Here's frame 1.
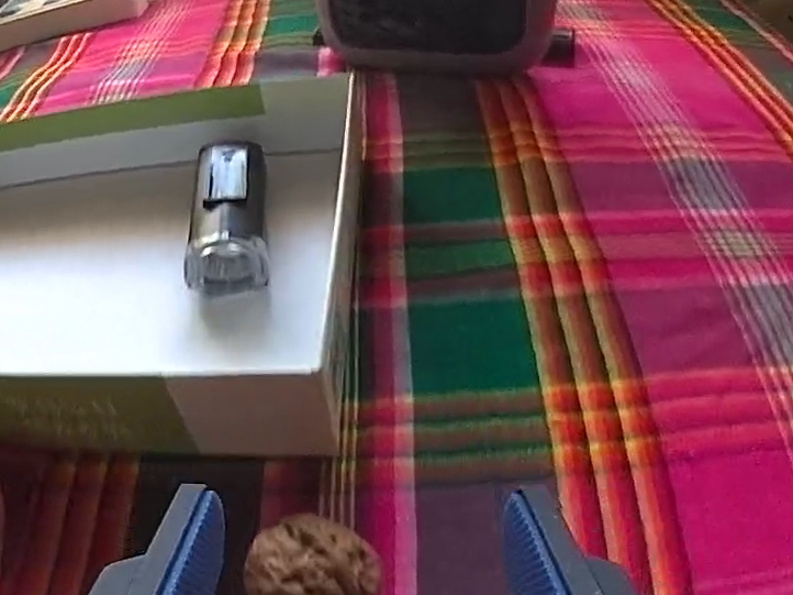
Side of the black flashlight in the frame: left.
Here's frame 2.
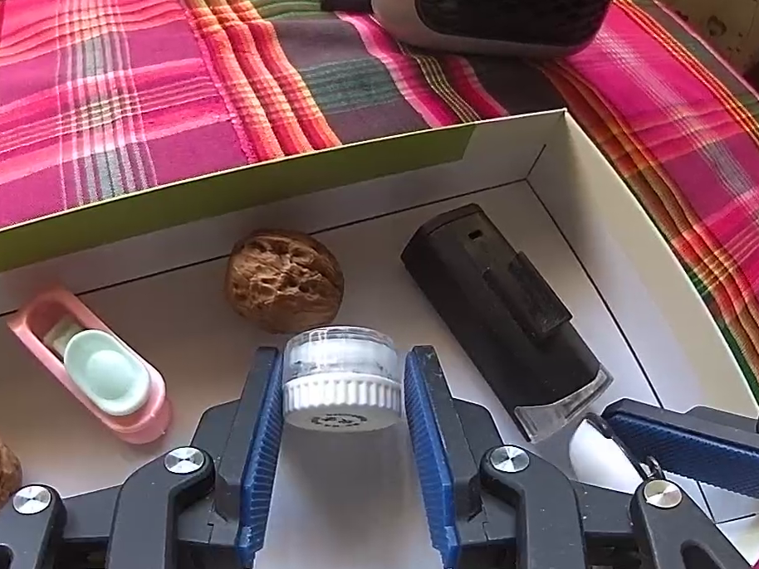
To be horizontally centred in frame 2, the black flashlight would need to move left.
